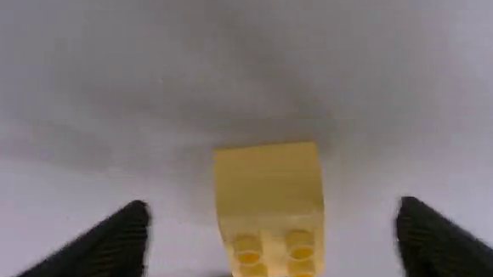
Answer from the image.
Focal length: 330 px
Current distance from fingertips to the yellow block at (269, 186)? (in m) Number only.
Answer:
0.009
